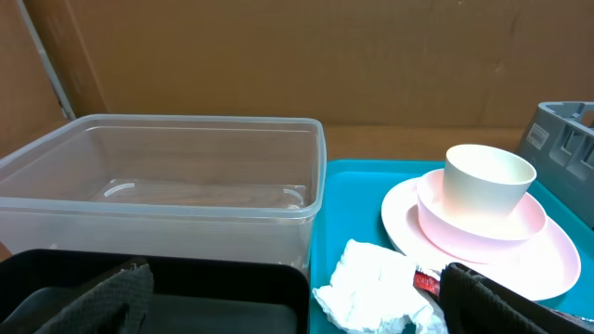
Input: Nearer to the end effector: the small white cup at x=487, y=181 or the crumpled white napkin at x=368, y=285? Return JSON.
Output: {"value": "crumpled white napkin"}
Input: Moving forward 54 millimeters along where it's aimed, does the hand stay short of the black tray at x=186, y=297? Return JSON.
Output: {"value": true}
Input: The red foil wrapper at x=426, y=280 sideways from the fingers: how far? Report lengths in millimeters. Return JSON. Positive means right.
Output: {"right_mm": 103}
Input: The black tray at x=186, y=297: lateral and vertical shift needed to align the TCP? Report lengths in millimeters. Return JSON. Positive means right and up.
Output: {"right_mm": -101, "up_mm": -153}
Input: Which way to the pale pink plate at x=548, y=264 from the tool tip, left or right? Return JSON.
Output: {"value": "right"}
